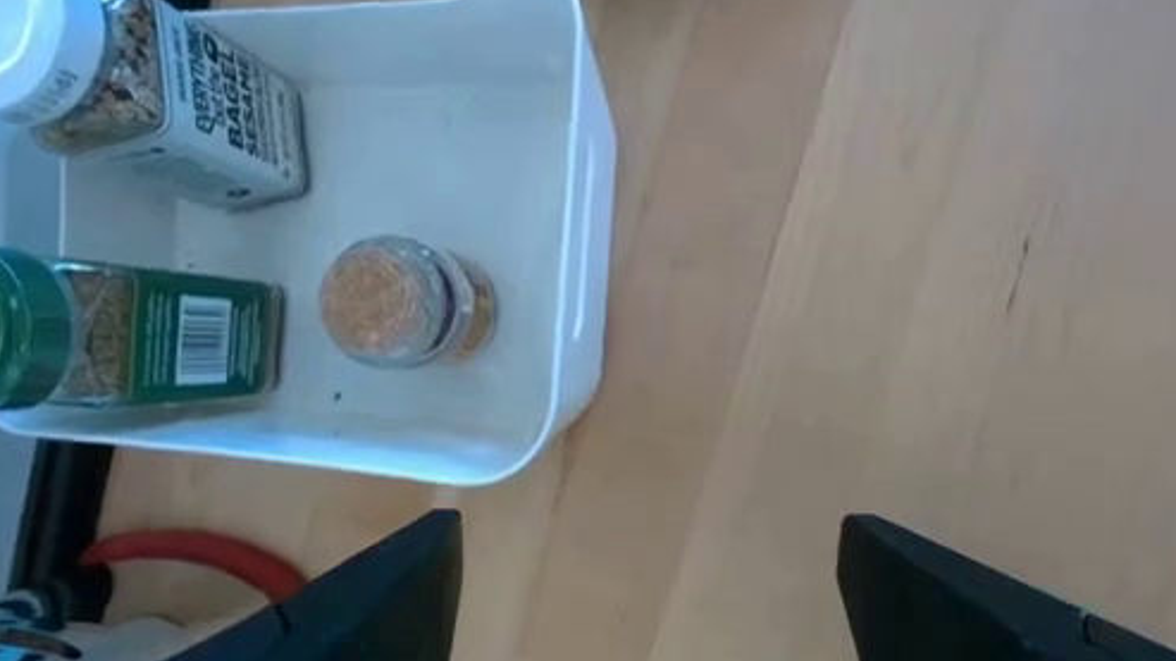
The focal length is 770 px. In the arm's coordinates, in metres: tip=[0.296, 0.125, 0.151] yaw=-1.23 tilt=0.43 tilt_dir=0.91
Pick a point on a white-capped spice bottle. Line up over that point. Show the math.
White-capped spice bottle: pixel (63, 53)
Where the gripper would land: (723, 471)
Gap right in the picture ≈ -0.156 m
Gap up in the picture ≈ 0.111 m
Picture right, in the arm's axes = (cos(yaw), sin(yaw)) = (cos(-1.23), sin(-1.23)) = (0.334, -0.942)
Picture up, in the arm's axes = (-sin(yaw), cos(yaw)) = (0.942, 0.334)
Move = gap right × picture right + gap up × picture up = -0.156 × (0.334, -0.942) + 0.111 × (0.942, 0.334) = (0.052, 0.184) m
Goal = tip + move = (0.296, 0.125) + (0.052, 0.184) = (0.348, 0.309) m
Length of the move = √(0.052² + 0.184²) = 0.191 m
Lined up to begin with (within 0.02 m)? 0.191 ≥ 0.02, so no
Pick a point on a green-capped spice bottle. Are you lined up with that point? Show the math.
Green-capped spice bottle: pixel (32, 330)
Where the gripper would land: (723, 471)
Gap right in the picture ≈ -0.167 m
Gap up in the picture ≈ 0.042 m
Picture right, in the arm's axes = (cos(yaw), sin(yaw)) = (cos(-1.23), sin(-1.23)) = (0.334, -0.942)
Picture up, in the arm's axes = (-sin(yaw), cos(yaw)) = (0.942, 0.334)
Move = gap right × picture right + gap up × picture up = -0.167 × (0.334, -0.942) + 0.042 × (0.942, 0.334) = (-0.016, 0.171) m
Goal = tip + move = (0.296, 0.125) + (-0.016, 0.171) = (0.280, 0.296) m
Length of the move = √((-0.016)² + 0.171²) = 0.172 m
Lined up (within 0.02 m)? 0.172 ≥ 0.02, so no
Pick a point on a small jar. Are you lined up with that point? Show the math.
Small jar: pixel (409, 297)
Where the gripper would land: (723, 471)
Gap right in the picture ≈ -0.085 m
Gap up in the picture ≈ 0.054 m
Picture right, in the arm's axes = (cos(yaw), sin(yaw)) = (cos(-1.23), sin(-1.23)) = (0.334, -0.942)
Picture up, in the arm's axes = (-sin(yaw), cos(yaw)) = (0.942, 0.334)
Move = gap right × picture right + gap up × picture up = -0.085 × (0.334, -0.942) + 0.054 × (0.942, 0.334) = (0.022, 0.098) m
Goal = tip + move = (0.296, 0.125) + (0.022, 0.098) = (0.318, 0.223) m
Length of the move = √(0.022² + 0.098²) = 0.100 m
Lined up (within 0.02 m)? 0.100 ≥ 0.02, so no
